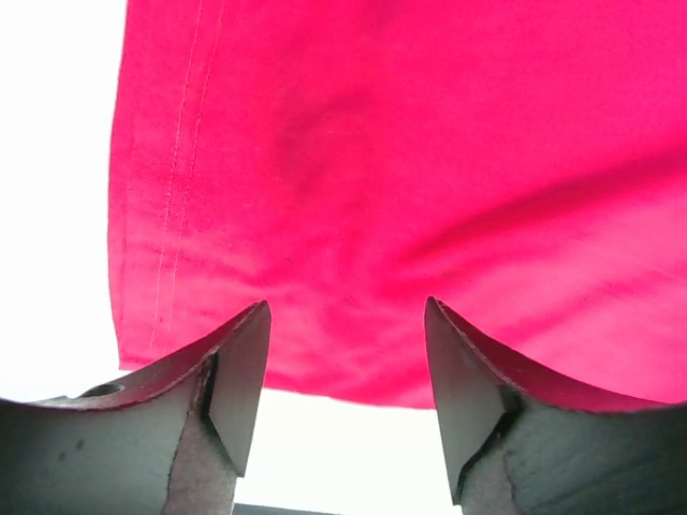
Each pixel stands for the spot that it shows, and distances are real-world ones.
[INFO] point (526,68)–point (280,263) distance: 0.13 m
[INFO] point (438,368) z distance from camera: 0.13 m
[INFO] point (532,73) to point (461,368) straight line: 0.12 m
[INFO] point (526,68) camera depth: 0.15 m
